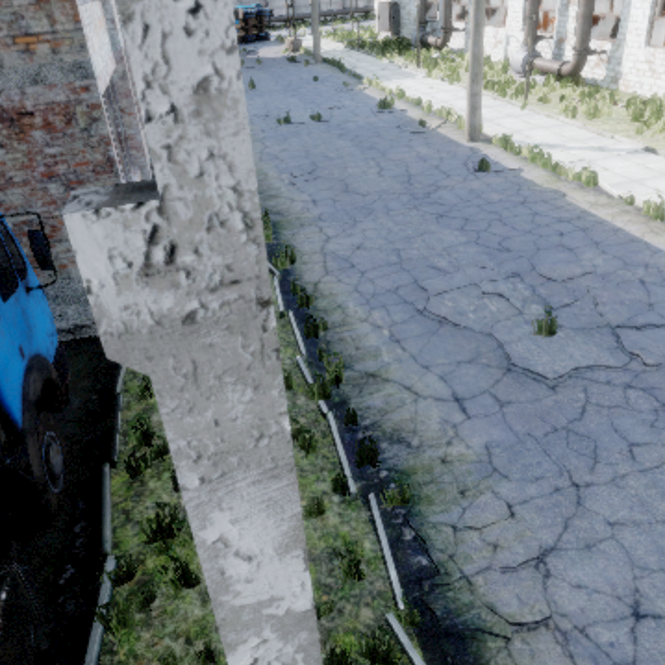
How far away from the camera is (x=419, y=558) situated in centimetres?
656

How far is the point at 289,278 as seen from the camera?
1227cm

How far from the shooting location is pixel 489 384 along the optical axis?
8.94 metres

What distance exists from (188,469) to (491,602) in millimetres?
4263

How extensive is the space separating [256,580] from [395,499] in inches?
142

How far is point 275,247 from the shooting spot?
44.8 feet

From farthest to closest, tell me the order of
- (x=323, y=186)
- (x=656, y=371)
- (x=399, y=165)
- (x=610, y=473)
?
1. (x=399, y=165)
2. (x=323, y=186)
3. (x=656, y=371)
4. (x=610, y=473)

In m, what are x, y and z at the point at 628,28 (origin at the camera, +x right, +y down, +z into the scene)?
(11.87, -12.23, 23.38)

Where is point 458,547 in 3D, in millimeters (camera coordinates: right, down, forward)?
(1358, 2309, 6647)

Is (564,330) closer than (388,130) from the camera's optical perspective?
Yes

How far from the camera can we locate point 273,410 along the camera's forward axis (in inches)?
117

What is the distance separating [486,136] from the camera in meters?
20.3

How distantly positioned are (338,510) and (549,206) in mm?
10459

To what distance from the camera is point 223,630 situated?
373cm

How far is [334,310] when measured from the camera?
436 inches

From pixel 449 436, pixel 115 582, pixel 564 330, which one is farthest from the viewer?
pixel 564 330

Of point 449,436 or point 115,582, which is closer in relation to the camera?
point 115,582

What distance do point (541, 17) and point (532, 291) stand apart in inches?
1139

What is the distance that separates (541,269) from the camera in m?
11.8

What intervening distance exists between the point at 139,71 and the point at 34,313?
19.6 ft

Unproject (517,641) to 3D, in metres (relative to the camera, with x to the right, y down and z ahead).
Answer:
(1.71, 2.85, 5.76)

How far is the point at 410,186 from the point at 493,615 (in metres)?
12.6

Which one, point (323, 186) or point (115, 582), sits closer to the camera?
point (115, 582)
